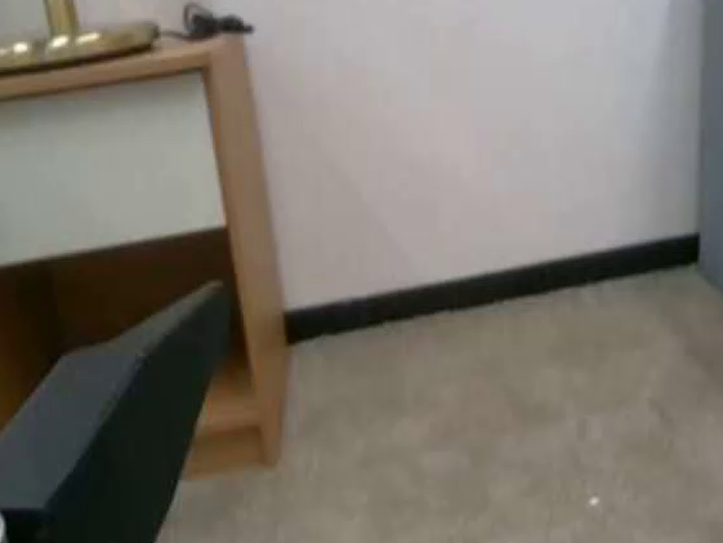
Tell me the distance from the camera to pixel (70, 219). 80.2 cm
If I drew a straight line from pixel (597, 119) to pixel (155, 57), how long would it be? 76.1 cm
I want to know how far pixel (597, 119) is from the camera. 112.6 cm
Work out how far pixel (155, 57) is from the camera's viewpoint. 77.6 cm
is pixel (450, 161) more distant from the lens than pixel (460, 392) yes
the depth at pixel (299, 382)? 108.4 cm
